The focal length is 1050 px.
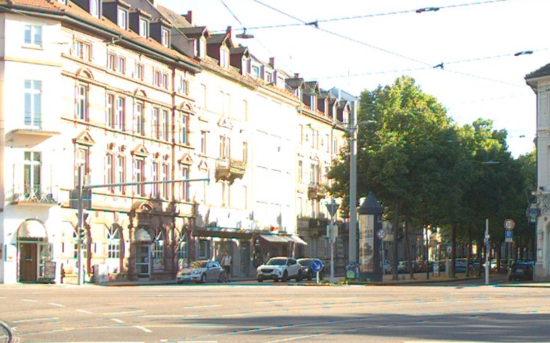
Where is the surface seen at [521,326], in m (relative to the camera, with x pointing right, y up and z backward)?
(4.68, -2.80, -19.53)

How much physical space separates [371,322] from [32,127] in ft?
139

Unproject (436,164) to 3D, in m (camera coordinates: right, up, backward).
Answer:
(10.70, 0.45, -69.07)

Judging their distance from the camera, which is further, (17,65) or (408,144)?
(408,144)

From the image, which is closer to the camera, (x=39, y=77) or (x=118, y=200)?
(x=39, y=77)

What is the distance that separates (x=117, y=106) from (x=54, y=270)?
40.6 ft

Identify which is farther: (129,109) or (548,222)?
(129,109)

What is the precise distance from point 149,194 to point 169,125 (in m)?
5.69

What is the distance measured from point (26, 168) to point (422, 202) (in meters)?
28.0

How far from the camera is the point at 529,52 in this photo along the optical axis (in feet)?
73.5

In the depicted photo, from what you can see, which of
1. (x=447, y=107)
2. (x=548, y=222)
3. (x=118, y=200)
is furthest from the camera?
(x=447, y=107)

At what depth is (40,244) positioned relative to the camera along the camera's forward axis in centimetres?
5983

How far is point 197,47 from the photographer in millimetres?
78370

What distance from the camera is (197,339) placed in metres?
16.7

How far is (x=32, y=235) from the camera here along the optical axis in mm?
58375

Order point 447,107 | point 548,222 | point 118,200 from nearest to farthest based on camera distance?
point 548,222 → point 118,200 → point 447,107

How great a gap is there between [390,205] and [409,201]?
1376 millimetres

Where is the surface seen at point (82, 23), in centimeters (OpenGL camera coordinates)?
(-1100, 806, -6211)

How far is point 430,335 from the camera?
17538 millimetres

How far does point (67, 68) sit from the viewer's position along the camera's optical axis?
61.6 metres

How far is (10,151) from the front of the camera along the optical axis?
5876 cm

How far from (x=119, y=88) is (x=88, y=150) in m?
5.75

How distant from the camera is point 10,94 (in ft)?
193
